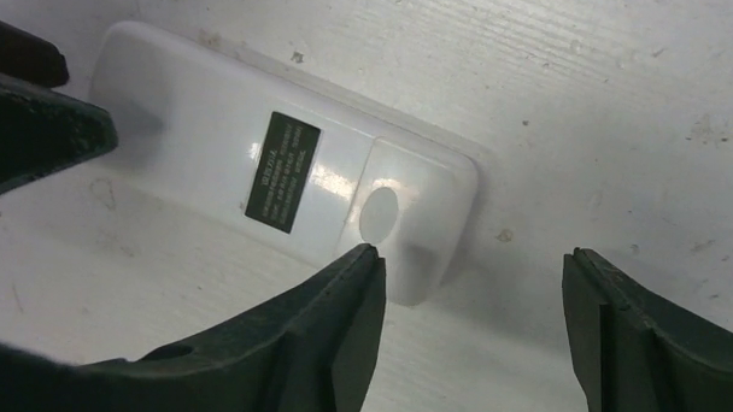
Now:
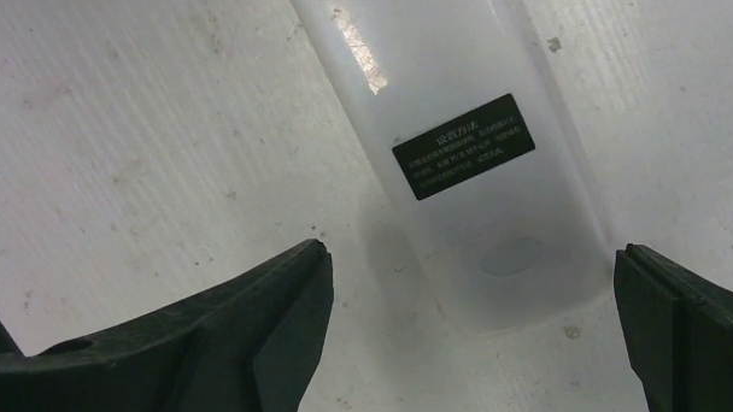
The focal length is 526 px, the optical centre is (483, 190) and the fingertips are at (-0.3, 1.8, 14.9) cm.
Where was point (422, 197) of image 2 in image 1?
[289, 230]
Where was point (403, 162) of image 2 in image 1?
[258, 216]
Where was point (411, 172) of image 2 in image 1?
[269, 218]
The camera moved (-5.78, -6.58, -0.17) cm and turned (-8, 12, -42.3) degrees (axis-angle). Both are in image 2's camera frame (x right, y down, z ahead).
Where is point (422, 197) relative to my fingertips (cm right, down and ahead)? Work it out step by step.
Same point in image 1: (289, 230)
Lens distortion: small
Corrected for the turn = (289, 230) rotated by (8, -12, 42.3) degrees = (212, -38)
Parallax in y = -38 - 197 = -235 px
Pixels from centre = -38 - 190 = -228 px
Depth = (focal length * move down - pixels from centre * move ahead) / parallax = (526 * (-6.58) - (-228) * (-0.17)) / (-235) = (-3461.08 - 38.76) / (-235) = -3499.84 / (-235) = 14.9 cm
Right of the camera = (x - centre x) * depth / focal length = (422 - 483) * 14.9 / 526 = -1.7 cm
Down from the camera = (y - centre y) * depth / focal length = (197 - 190) * 14.9 / 526 = 0.2 cm
Offset = (right, down, depth) - fingertips = (-1.7, 0.2, 14.9) - (-0.3, 1.8, 14.9) = (-1.4, -1.6, 0.0) cm
If I closed now, would that point be between the fingertips? maybe
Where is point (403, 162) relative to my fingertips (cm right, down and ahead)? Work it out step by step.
Same point in image 1: (258, 216)
Lens distortion: small
Corrected for the turn = (258, 216) rotated by (8, -12, 42.3) degrees = (192, -77)
Parallax in y = -77 - 162 = -239 px
Pixels from centre = -77 - 190 = -267 px
Depth = (focal length * move down - pixels from centre * move ahead) / parallax = (526 * (-6.58) - (-267) * (-0.17)) / (-239) = (-3461.08 - 45.39) / (-239) = -3506.47 / (-239) = 14.7 cm
Right of the camera = (x - centre x) * depth / focal length = (403 - 483) * 14.7 / 526 = -2.2 cm
Down from the camera = (y - centre y) * depth / focal length = (162 - 190) * 14.7 / 526 = -0.8 cm
Offset = (right, down, depth) - fingertips = (-2.2, -0.8, 14.7) - (-0.3, 1.8, 14.9) = (-1.9, -2.6, -0.2) cm
If I closed now, would that point be between the fingertips? no
